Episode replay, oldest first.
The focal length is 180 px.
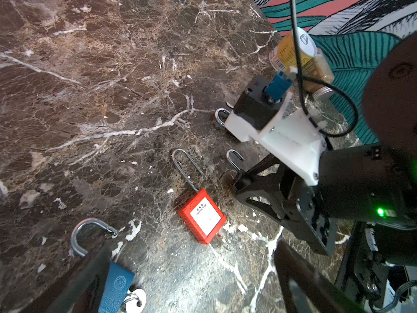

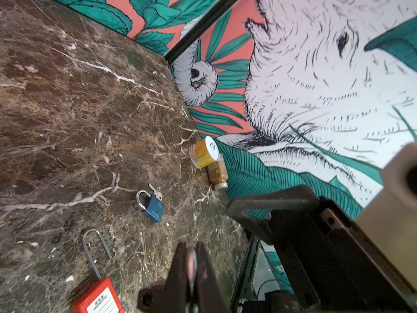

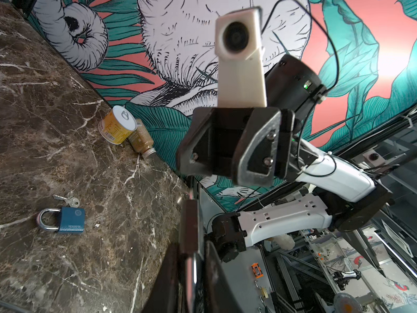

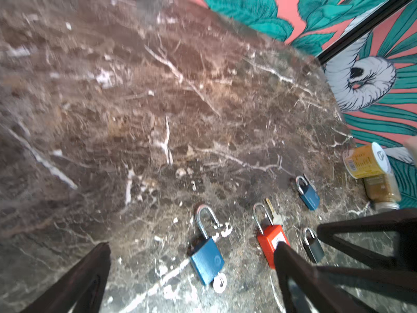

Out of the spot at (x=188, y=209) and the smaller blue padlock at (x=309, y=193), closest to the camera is the spot at (x=188, y=209).
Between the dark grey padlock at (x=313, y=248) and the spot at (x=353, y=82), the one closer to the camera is the dark grey padlock at (x=313, y=248).
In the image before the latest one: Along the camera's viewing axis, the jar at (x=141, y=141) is 486 mm out.
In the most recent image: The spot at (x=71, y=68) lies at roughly 205 mm from the camera.
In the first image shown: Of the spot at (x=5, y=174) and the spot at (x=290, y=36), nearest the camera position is the spot at (x=5, y=174).
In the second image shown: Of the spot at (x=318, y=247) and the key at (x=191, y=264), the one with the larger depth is the spot at (x=318, y=247).
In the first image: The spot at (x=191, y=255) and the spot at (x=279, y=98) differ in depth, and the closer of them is the spot at (x=279, y=98).
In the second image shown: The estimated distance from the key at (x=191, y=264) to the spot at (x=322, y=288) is 130 mm.
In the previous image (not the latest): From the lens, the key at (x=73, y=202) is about 281 mm away.
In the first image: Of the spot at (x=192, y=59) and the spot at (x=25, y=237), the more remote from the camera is the spot at (x=192, y=59).
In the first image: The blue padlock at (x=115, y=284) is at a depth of 152 mm.
